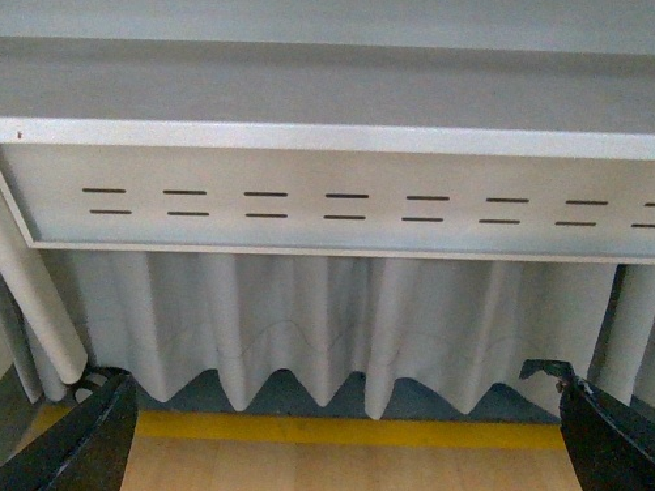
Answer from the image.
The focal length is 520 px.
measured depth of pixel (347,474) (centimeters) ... 75.3
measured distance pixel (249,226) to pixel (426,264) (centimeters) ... 28.5
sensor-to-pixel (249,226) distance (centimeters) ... 59.7
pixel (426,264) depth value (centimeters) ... 75.7
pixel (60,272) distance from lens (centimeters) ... 70.3
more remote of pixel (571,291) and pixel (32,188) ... pixel (571,291)
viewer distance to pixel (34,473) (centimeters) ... 6.8
